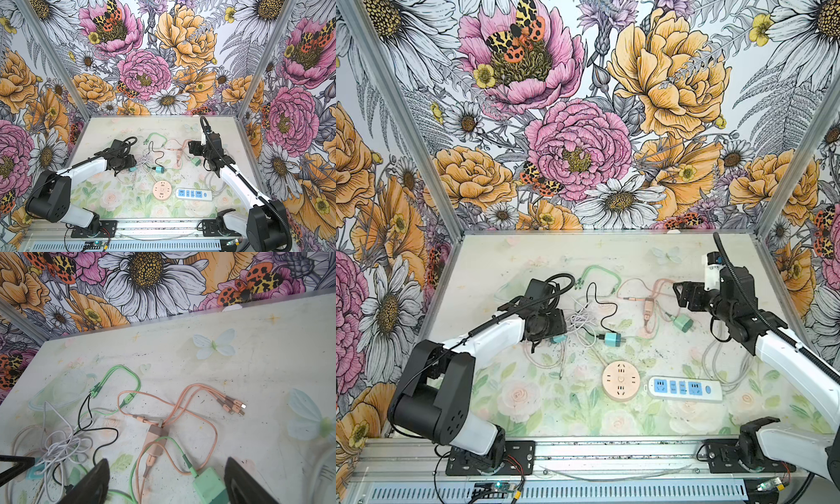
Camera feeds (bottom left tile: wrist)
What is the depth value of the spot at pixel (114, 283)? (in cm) 44.4
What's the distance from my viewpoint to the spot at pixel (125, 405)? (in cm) 34.9
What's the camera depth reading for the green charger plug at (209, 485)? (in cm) 20.0
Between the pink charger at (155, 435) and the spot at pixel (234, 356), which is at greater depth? spot at pixel (234, 356)
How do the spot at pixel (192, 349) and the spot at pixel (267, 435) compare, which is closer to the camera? spot at pixel (267, 435)
